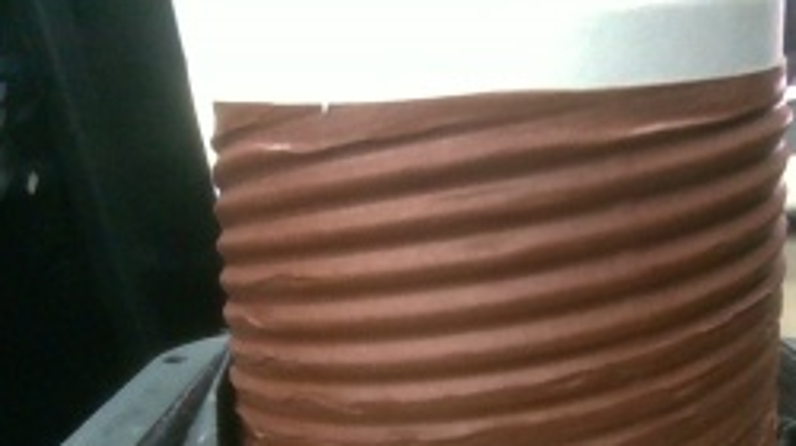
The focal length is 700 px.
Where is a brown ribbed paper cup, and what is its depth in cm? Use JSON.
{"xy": [501, 250], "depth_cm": 5.8}
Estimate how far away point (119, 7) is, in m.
1.385
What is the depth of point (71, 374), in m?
1.489
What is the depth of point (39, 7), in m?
1.332
